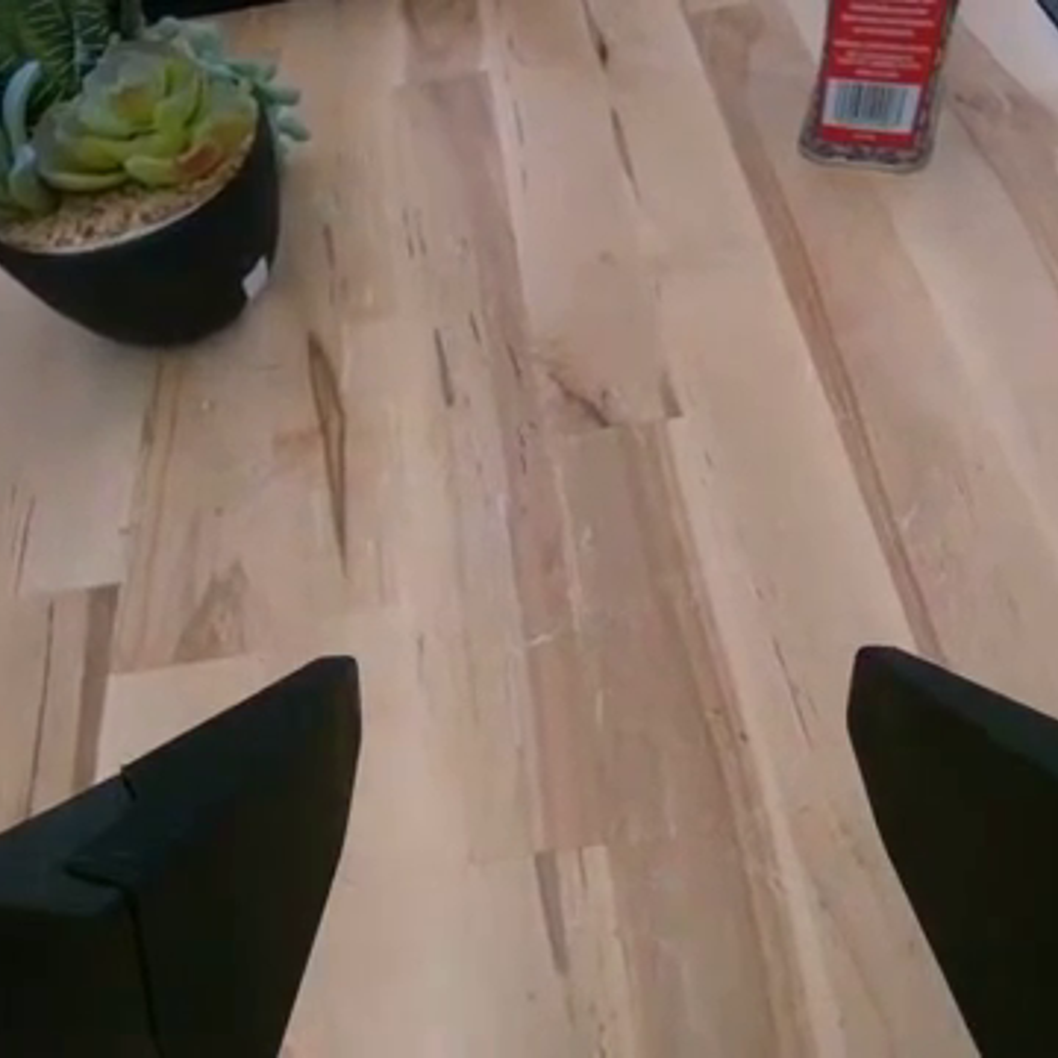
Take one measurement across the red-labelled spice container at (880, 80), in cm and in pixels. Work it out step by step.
Actual size ≈ 3.8 cm
Edge pixels: (822, 68), (935, 89)
Apparent size = √((935 - 822)² + (89 - 68)²) = 115 px
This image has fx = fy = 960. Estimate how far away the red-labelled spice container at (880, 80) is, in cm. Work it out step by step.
Depth = focal length · actual size / apparent size = 960 · 3.8 / 115 = 31.7 cm
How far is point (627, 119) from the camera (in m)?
0.38
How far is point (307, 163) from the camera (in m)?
0.39
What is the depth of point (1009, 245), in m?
0.32
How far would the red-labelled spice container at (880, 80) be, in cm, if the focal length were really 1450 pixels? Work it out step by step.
Depth = focal length · actual size / apparent size = 1450 · 3.8 / 115 = 47.9 cm
